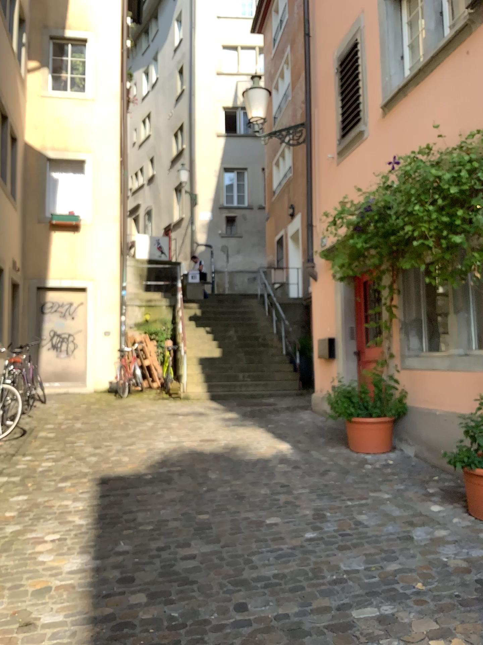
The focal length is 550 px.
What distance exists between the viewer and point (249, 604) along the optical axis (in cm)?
262

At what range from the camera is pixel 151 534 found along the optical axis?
11.4 ft

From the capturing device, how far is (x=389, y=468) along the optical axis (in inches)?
187

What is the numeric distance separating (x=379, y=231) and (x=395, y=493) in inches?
88.1

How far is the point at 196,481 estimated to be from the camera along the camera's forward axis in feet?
15.1

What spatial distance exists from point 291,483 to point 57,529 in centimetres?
184

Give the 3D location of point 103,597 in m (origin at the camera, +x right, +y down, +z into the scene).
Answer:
(-0.69, 1.37, 2.71)

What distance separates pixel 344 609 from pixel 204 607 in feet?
2.18

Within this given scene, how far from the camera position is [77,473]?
484 centimetres

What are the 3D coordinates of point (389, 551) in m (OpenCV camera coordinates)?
(0.85, 1.33, 3.14)

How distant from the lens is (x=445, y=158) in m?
4.18

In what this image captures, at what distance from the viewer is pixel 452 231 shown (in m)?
4.12

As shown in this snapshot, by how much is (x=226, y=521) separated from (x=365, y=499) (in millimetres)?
1069

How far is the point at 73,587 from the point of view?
111 inches

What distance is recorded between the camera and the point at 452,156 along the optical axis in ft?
13.5

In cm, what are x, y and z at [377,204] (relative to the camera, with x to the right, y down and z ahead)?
(119, -103, 483)
